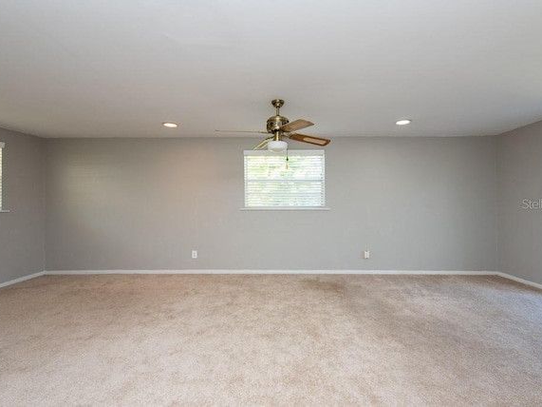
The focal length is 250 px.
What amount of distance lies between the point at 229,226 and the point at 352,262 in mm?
2200

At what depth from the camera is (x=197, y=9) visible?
4.67 feet

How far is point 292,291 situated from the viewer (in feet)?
11.3

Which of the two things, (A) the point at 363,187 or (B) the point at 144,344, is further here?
(A) the point at 363,187

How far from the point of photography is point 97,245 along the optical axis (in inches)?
172

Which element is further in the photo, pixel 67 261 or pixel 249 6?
pixel 67 261

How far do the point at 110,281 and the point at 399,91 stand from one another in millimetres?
4635

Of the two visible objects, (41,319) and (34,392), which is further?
(41,319)

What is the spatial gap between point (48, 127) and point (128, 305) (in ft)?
9.53

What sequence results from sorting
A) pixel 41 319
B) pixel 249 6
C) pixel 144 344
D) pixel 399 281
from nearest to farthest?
pixel 249 6 → pixel 144 344 → pixel 41 319 → pixel 399 281

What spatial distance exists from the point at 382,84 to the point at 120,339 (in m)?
3.35

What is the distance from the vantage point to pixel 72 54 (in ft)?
6.16

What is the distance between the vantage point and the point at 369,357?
198cm

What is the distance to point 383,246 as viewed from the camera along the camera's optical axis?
4.27m

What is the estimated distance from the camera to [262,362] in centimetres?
193

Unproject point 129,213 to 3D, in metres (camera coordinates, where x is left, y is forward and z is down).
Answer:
(2.43, 4.38, 0.17)

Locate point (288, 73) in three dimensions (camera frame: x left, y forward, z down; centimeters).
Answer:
(-15, 213, -110)

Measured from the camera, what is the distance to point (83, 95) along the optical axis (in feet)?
8.55

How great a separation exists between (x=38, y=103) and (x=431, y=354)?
456 cm

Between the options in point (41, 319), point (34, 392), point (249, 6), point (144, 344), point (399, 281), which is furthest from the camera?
point (399, 281)

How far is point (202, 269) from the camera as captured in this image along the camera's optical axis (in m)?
4.33

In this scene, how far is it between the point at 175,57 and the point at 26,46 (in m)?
0.99

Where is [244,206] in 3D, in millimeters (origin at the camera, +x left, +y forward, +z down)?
(450, 4335, 58)
